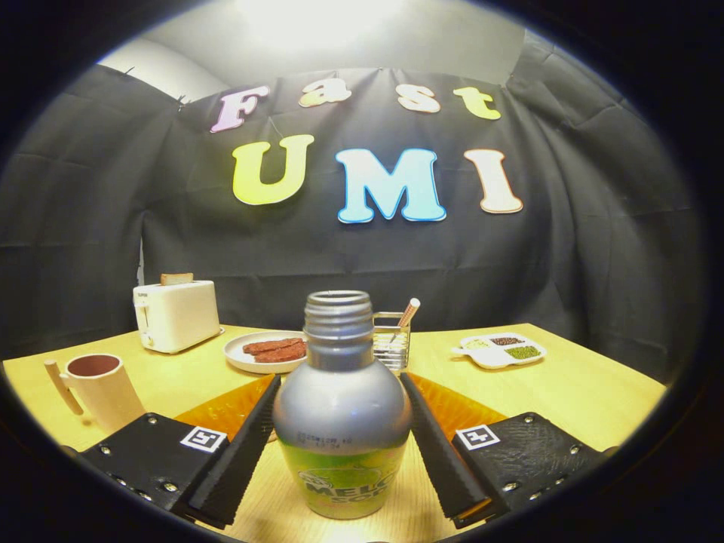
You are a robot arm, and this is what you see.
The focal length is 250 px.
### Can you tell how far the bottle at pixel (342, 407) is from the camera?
8 cm

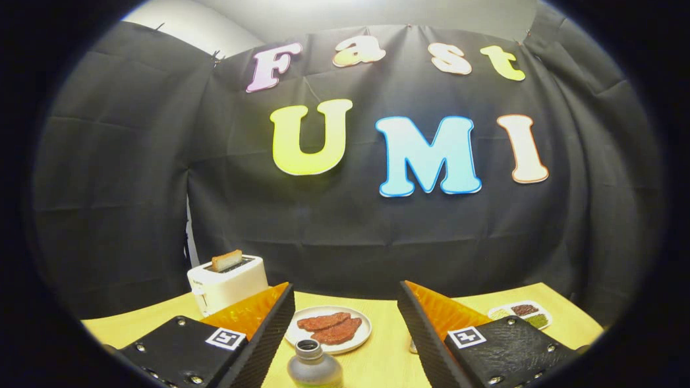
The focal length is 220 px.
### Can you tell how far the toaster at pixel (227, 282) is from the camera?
38 cm

